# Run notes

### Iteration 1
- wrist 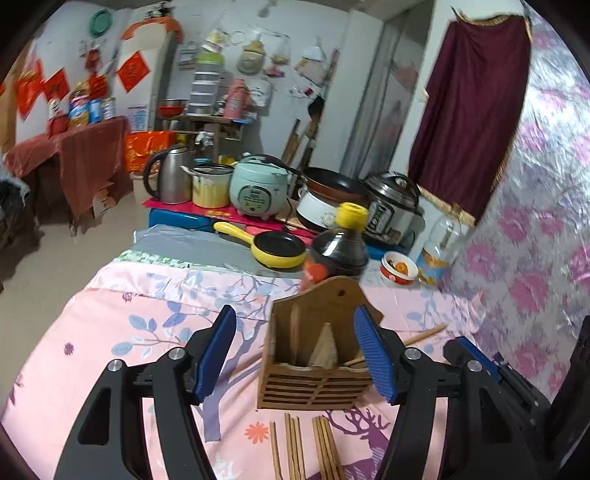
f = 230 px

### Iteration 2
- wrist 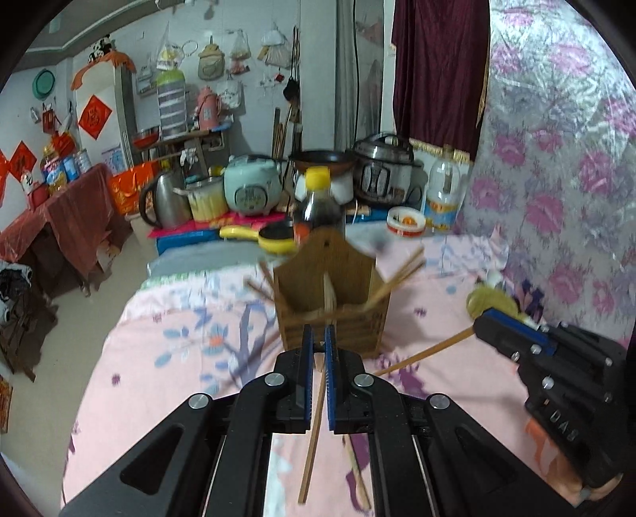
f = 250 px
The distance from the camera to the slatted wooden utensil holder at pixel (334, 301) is 30.3cm.
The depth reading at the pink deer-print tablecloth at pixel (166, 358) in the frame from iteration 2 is 35.5cm.
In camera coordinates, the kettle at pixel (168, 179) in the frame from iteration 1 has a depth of 73.5cm.
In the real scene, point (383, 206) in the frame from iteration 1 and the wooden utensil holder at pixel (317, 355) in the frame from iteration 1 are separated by 67.9cm, point to point.
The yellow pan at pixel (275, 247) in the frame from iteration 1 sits 60.4cm from the camera.
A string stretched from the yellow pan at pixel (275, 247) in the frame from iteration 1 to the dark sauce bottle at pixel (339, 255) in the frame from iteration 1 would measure 36.8cm.
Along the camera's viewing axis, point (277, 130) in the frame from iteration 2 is 197.7cm out.
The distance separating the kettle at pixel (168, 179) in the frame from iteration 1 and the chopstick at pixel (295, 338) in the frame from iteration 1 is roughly 77.3cm.
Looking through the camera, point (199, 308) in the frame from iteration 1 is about 39.4cm away.
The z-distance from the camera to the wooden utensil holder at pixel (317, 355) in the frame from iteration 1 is 24.7cm.
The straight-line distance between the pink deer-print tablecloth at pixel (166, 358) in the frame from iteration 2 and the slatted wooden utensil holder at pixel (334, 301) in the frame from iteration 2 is 31.7cm.
